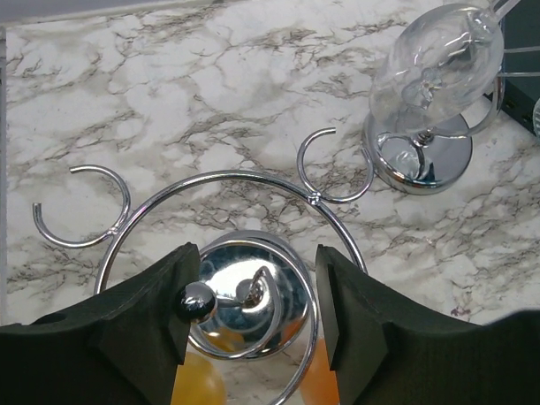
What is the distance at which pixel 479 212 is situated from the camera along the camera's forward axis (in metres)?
0.449

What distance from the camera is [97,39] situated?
0.494 m

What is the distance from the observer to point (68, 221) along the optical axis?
42.0cm

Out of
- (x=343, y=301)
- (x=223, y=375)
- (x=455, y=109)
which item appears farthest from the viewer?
(x=223, y=375)

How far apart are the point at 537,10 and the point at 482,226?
32.4 cm

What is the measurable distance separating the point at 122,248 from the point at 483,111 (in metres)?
0.524

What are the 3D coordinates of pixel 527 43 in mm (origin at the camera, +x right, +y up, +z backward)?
(354, 218, -473)

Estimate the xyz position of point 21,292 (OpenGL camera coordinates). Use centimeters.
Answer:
(-28.6, -10.3, -39.5)

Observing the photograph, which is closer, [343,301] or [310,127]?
[343,301]

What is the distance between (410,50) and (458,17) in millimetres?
31

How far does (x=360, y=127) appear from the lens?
47.5cm

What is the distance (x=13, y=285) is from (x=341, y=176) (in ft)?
1.363

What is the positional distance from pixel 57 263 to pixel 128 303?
1.282ft

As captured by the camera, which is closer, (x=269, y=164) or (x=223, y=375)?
(x=223, y=375)

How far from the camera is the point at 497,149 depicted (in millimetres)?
477

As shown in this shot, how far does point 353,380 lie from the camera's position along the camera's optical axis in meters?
0.085

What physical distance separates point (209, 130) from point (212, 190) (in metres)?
0.084

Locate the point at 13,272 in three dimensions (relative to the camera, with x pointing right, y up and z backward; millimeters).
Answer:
(-299, -82, -401)

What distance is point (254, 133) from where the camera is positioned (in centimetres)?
46.5

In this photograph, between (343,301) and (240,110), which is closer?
(343,301)

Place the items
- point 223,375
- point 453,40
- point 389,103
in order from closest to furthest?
point 453,40, point 389,103, point 223,375

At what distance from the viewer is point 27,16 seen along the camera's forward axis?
503mm

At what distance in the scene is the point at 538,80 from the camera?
459 millimetres
